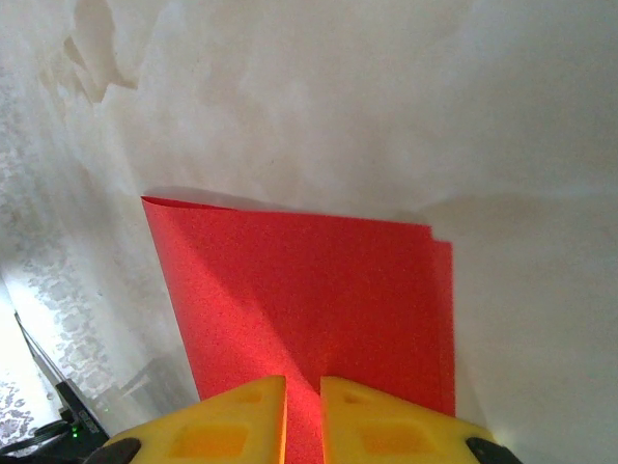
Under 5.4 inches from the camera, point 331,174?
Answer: Yep.
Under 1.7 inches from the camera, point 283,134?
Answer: Nope.
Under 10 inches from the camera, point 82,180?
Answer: Yep.
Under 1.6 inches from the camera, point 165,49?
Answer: Nope.
